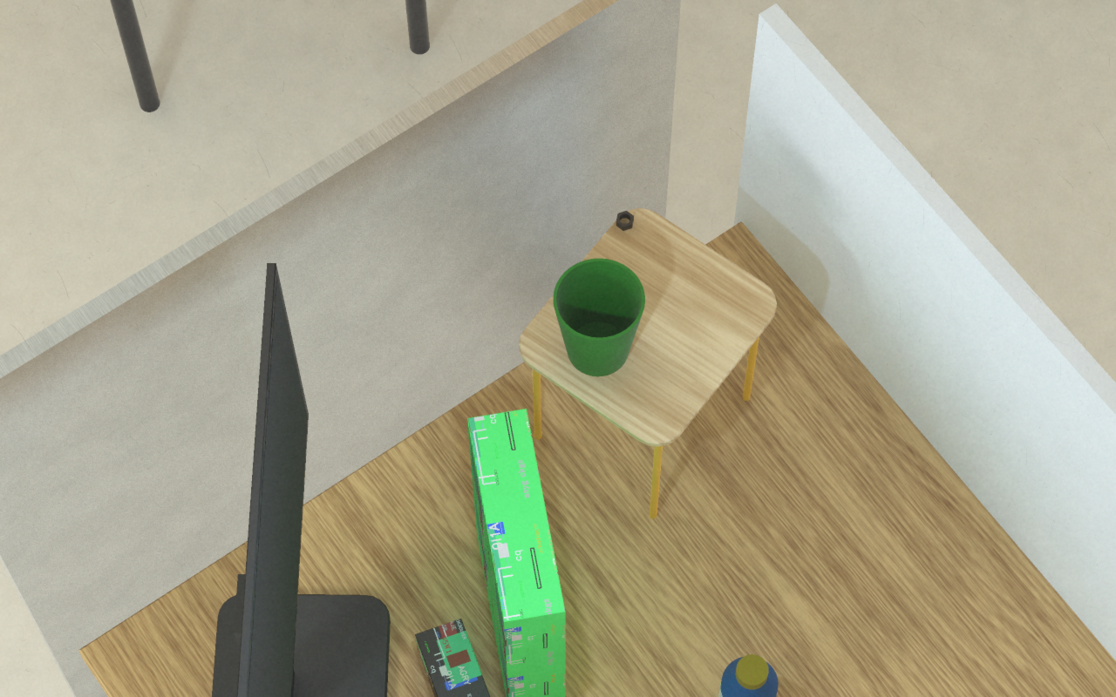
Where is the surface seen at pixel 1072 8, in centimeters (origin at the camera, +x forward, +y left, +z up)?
(368.4, -71.9, 47.6)

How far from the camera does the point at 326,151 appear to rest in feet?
11.773

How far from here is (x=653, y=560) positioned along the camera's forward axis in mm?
2630

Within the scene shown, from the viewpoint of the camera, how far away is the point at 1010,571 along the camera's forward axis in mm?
2624

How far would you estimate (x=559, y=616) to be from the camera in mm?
2316

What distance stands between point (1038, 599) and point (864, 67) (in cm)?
121.5

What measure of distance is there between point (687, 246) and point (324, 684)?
0.552 metres

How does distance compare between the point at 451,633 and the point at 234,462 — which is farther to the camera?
the point at 234,462

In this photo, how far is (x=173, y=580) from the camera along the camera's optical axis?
300.0 cm

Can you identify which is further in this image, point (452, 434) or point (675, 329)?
point (452, 434)

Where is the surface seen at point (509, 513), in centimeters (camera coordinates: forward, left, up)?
(234.8, 4.3, -14.7)

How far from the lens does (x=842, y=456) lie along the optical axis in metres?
2.678

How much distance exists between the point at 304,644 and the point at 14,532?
325 millimetres

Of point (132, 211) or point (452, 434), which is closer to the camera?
point (452, 434)

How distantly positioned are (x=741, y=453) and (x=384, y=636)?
1.339ft

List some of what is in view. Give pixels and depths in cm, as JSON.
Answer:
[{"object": "nut", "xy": [627, 216], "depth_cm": 254.8}, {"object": "bottle", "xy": [749, 678], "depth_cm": 244.3}]

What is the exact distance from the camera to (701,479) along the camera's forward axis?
2668mm

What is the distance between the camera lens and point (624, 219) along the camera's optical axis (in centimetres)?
255.2
